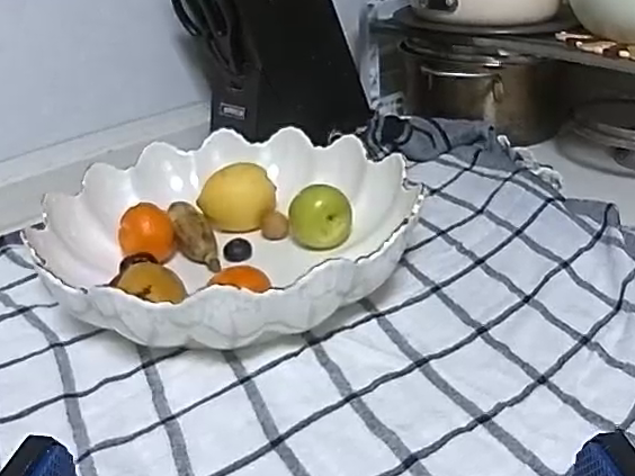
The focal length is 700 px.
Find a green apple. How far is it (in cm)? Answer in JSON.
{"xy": [320, 214], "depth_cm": 52.1}
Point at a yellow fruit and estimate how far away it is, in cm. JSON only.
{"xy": [238, 197], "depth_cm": 55.3}
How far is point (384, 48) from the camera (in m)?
0.806
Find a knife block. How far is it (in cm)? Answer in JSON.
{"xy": [286, 48], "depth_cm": 65.4}
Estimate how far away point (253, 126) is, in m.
0.667
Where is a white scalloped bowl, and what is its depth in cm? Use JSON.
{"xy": [89, 212], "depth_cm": 54.4}
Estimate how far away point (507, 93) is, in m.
0.714
